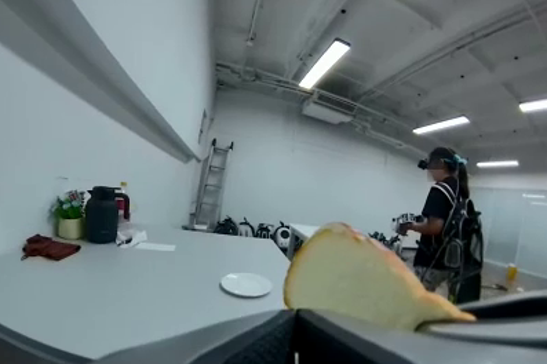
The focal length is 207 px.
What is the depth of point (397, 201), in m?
4.981
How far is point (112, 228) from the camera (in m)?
0.669
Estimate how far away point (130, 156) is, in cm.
115.2
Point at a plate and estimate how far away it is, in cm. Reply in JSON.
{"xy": [244, 286], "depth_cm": 57.4}
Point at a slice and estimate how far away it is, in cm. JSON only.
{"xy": [358, 277], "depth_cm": 12.7}
